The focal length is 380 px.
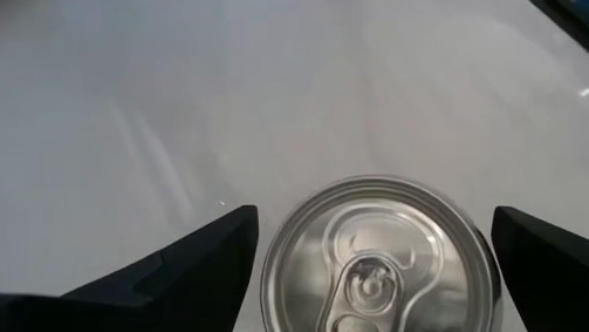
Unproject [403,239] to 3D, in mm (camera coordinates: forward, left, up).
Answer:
(92, -27, -18)

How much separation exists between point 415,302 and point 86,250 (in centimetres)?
23.7

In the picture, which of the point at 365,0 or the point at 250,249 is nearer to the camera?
the point at 250,249

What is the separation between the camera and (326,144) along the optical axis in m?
0.24

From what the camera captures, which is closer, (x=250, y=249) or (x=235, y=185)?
(x=250, y=249)

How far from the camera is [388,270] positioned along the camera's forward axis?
0.295 ft

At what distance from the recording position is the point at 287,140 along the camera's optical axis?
0.25 metres

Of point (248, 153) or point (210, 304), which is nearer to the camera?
point (210, 304)

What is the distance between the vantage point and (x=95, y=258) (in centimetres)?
25.3

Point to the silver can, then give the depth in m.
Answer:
[377,273], 0.090 m

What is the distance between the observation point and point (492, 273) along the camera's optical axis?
3.37 inches

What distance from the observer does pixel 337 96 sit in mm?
247

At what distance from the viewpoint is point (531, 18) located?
228 millimetres

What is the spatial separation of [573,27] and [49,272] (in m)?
0.37

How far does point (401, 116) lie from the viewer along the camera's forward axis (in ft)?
0.76

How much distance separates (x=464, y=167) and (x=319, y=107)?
0.320 ft

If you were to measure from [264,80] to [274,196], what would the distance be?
3.33 inches

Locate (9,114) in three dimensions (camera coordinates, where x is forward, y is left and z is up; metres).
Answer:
(0.317, 0.224, 0.041)
